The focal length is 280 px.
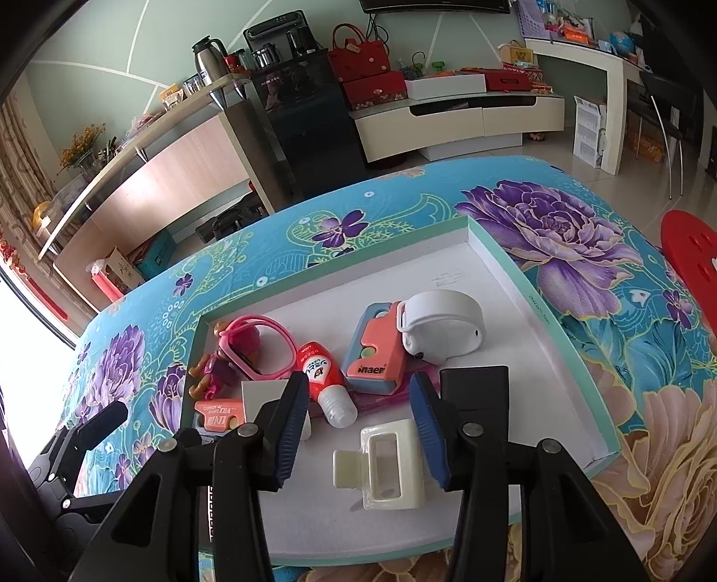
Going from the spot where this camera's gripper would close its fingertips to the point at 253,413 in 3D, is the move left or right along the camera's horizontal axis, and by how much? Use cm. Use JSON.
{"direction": "left", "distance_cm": 6.5}

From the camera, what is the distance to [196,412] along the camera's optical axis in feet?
0.632

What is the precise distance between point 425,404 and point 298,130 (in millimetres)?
1203

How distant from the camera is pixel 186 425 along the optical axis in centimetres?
18.4

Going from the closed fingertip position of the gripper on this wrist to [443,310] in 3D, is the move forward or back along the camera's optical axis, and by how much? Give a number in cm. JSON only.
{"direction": "forward", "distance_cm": 2.3}

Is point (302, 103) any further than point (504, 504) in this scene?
Yes

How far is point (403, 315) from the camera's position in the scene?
0.564 feet

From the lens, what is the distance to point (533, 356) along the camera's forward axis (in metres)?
0.164

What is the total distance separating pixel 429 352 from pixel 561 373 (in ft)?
0.317

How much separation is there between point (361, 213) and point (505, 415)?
10.62 inches

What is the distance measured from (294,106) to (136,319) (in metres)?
0.998

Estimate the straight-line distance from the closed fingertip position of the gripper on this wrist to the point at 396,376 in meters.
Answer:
0.039

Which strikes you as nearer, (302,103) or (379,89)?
(302,103)

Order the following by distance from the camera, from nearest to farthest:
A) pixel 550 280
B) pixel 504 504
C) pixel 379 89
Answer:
pixel 504 504, pixel 550 280, pixel 379 89

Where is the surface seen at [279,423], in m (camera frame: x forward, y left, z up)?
(0.079, 0.025, -0.037)

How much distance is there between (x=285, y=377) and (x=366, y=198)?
24.4 cm

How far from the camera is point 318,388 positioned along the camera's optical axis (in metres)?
0.167

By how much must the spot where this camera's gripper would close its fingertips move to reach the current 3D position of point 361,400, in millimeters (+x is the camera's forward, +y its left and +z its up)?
(45, -2, -24)

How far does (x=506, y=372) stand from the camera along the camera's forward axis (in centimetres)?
13.7

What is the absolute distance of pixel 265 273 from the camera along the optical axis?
30.6 cm

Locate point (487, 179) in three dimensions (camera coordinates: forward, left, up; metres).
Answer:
(0.300, -0.169, 0.167)

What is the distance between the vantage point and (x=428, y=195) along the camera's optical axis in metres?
0.306

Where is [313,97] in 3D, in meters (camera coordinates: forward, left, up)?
(0.861, 0.179, 0.852)

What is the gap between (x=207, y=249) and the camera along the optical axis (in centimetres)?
38.9

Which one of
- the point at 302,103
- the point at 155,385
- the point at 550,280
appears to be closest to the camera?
the point at 550,280

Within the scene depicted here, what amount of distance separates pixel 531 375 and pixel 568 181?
31.1cm

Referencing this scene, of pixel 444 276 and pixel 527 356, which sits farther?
pixel 444 276
